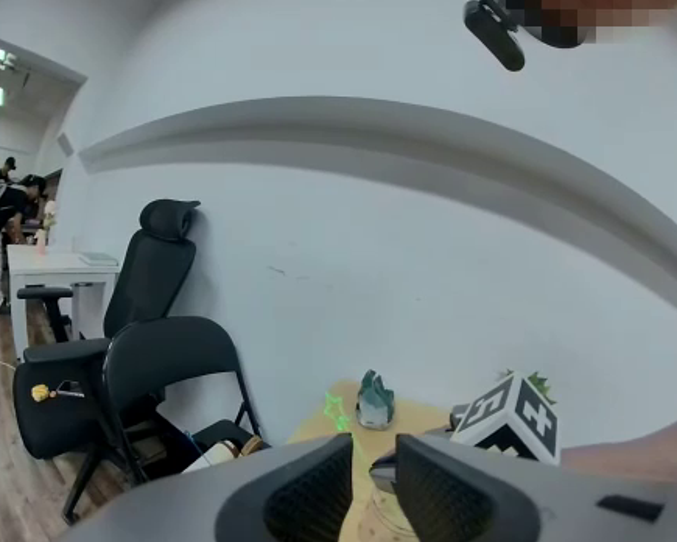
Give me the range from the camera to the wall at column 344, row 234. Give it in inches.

I'd estimate 28.4 in.

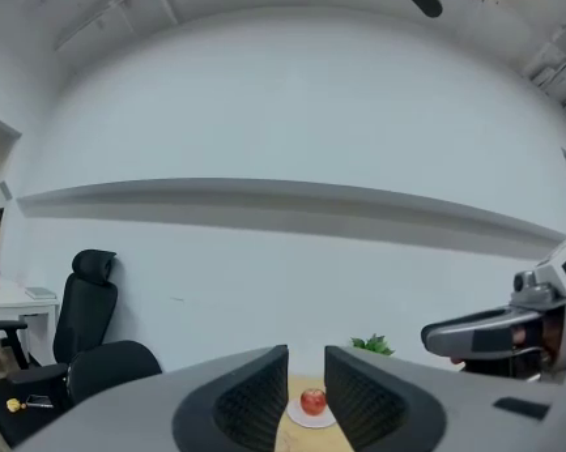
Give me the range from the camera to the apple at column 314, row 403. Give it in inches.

I'd estimate 16.9 in.

